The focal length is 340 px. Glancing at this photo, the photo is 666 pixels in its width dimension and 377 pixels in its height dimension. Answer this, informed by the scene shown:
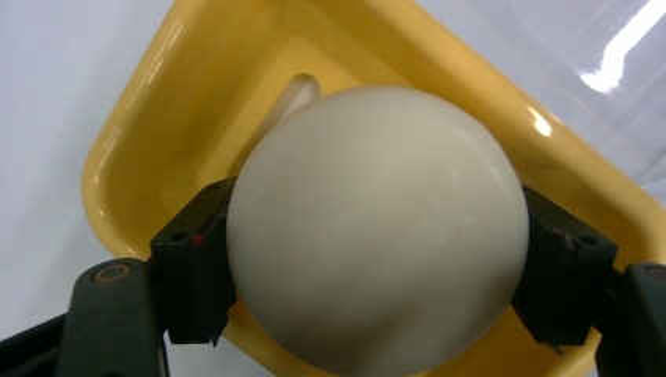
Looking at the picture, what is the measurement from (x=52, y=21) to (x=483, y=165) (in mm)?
145

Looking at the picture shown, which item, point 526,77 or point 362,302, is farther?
point 526,77

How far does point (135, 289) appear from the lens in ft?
0.20

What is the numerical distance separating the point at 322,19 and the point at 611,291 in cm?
9.2

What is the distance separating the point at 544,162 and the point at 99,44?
0.460 ft

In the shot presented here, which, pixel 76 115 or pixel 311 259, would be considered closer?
pixel 311 259

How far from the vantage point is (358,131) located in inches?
2.70

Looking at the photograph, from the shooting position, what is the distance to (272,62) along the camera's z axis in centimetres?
10.3

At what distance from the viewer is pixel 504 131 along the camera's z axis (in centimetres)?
6.9

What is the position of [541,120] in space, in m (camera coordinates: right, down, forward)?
(0.046, -0.015, 0.075)

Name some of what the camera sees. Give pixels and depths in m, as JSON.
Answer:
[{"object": "white ball", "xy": [377, 236], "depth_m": 0.069}, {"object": "yellow tray", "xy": [126, 150], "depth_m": 0.088}]

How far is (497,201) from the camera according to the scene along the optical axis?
71 millimetres

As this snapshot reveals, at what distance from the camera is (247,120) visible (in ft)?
0.36

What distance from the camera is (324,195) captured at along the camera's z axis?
0.07 m

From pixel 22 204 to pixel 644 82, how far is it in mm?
219

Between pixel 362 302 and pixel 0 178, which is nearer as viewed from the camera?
pixel 362 302

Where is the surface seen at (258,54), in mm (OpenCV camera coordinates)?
(-22, -40, 101)

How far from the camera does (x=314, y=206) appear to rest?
70 millimetres
